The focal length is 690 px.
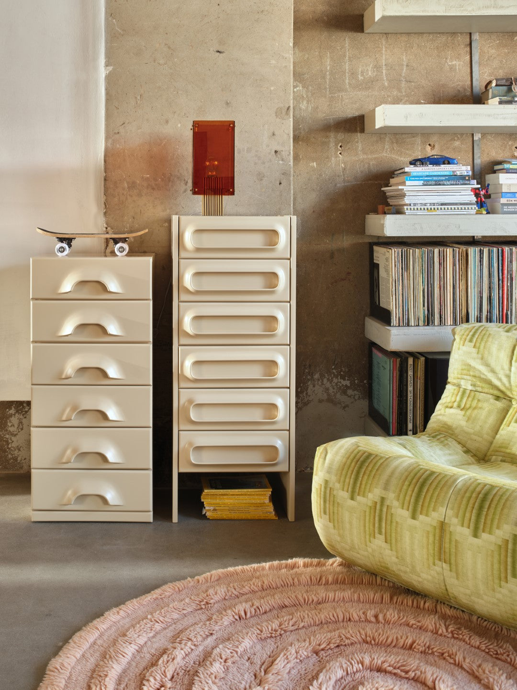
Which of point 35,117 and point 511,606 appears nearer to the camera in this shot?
point 511,606

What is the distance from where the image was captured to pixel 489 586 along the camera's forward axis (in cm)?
163

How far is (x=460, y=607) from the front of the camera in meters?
1.73

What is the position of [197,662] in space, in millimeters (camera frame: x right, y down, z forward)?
(-141, 740, 1620)

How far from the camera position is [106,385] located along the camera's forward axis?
249cm

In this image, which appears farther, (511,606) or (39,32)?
(39,32)

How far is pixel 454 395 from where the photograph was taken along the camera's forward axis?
7.72 feet

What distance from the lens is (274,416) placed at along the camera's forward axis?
2549mm

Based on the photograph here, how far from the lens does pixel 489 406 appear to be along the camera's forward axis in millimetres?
2252

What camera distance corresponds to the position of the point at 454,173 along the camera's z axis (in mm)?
2703

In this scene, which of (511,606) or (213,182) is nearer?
(511,606)

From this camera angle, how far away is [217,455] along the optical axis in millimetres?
2559

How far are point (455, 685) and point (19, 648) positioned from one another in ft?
3.43

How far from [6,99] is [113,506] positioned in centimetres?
165

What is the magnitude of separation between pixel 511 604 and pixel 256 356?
48.3 inches

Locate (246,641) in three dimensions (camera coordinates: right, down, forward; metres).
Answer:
(-0.03, 0.72, 1.70)

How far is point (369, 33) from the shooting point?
2.93m

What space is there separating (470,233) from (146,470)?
1.53 m

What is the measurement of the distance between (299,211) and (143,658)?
1.95 metres

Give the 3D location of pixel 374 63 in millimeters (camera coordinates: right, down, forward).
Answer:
(493, -1194, 2947)

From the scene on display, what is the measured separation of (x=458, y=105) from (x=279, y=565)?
1.91m
